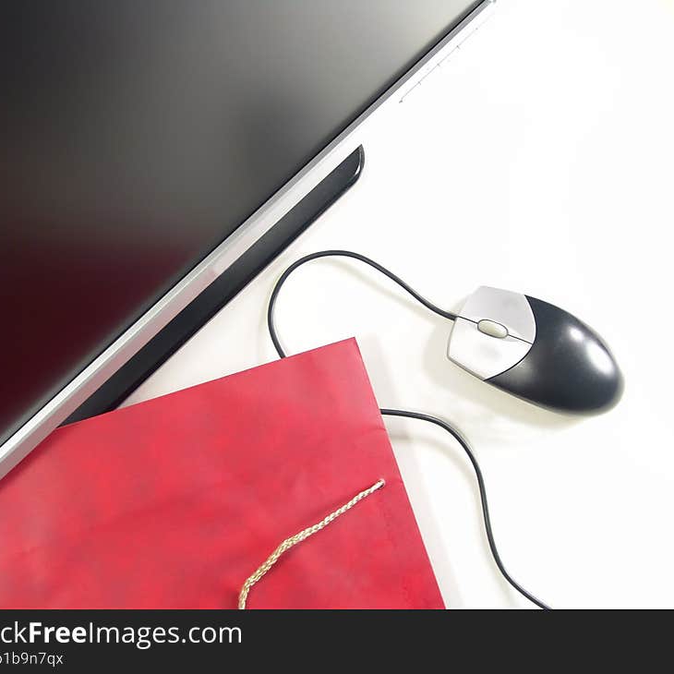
In this image, the depth of the monitor base at pixel (222, 290) is roughly 54.3 cm.
The depth of the silver mouse top at pixel (492, 332) is 51.2 cm.
From where the picture was taken, the computer mouse at pixel (535, 353) is about 50.6 cm away.
The vector from the computer mouse at pixel (535, 353) to the silver mouse top at pixel (492, 332) has a length of 2.9 cm.
